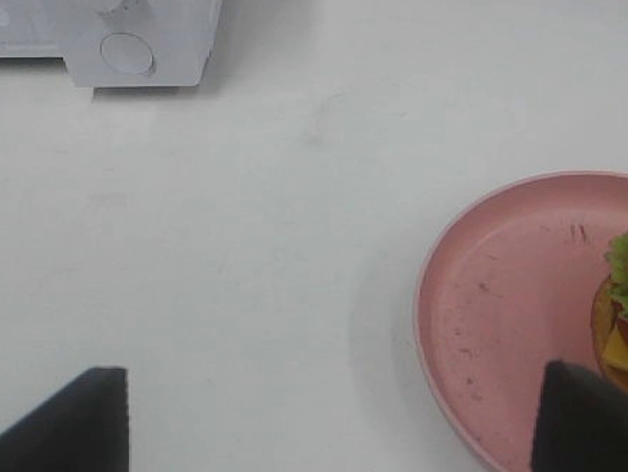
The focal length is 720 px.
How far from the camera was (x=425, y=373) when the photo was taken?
1.157 ft

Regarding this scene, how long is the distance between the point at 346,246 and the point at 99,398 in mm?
340

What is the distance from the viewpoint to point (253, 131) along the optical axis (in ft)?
1.68

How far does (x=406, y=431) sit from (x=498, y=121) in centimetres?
24.2

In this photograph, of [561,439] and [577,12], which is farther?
[577,12]

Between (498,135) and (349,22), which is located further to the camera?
(349,22)

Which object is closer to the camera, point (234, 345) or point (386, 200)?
point (234, 345)

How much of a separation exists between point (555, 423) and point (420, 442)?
10.30 inches

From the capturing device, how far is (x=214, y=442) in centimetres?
36.8

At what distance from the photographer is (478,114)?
0.51m

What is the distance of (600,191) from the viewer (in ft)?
1.40

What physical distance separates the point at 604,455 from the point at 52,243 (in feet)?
1.36

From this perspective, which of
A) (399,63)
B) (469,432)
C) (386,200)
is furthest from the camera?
(399,63)

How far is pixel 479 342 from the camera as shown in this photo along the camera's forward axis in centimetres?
38.6

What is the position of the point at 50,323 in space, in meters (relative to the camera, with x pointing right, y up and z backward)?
(-0.151, -0.050, -0.419)

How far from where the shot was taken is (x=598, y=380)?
0.358ft

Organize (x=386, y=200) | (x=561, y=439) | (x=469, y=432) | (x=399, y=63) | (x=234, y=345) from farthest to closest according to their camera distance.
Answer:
(x=399, y=63) > (x=386, y=200) > (x=234, y=345) > (x=469, y=432) > (x=561, y=439)

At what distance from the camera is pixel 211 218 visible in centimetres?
46.2

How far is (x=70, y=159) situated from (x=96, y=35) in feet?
0.28

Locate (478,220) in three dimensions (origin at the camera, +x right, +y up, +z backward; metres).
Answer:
(0.096, 0.009, -0.416)

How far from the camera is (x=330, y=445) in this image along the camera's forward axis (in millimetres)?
363

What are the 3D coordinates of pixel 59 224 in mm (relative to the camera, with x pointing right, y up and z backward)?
(-163, 7, -466)

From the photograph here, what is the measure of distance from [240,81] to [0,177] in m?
0.18
